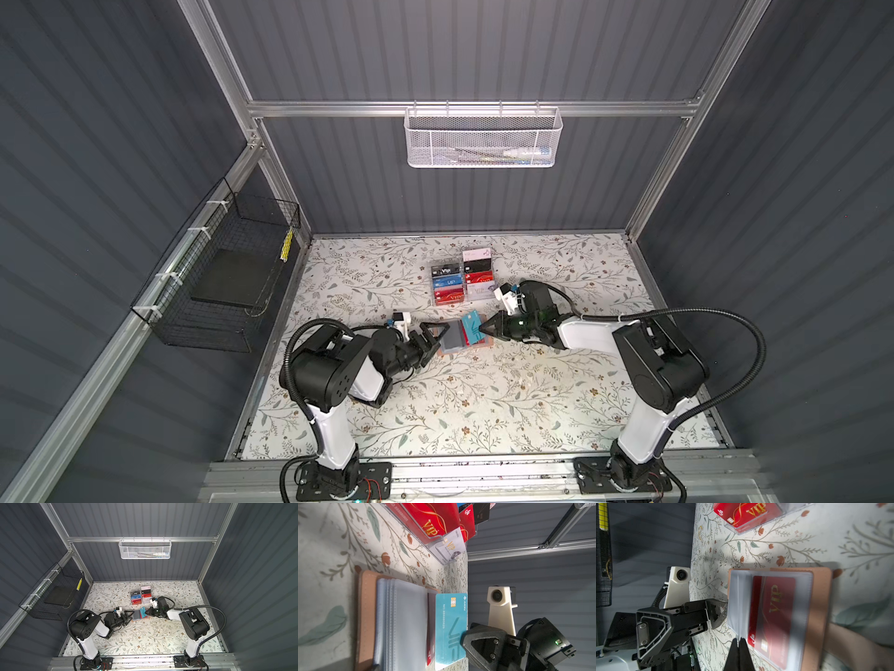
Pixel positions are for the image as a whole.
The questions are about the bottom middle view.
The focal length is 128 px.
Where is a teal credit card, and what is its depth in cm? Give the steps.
Pixel: (450, 625)
Opposite edges: (450, 664), (451, 593)
Size in the image = sqrt((451 - 450)^2 + (664 - 593)^2) = 71 px
Actual size ≈ 8.4 cm
Distance from the camera = focal length * actual size / size in the image = 128 * 8.4 / 71 = 15.1 cm
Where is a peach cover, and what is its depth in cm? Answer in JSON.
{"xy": [366, 612], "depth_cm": 8.8}
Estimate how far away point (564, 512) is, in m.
0.514
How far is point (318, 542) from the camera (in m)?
0.068
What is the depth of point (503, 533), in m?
0.650
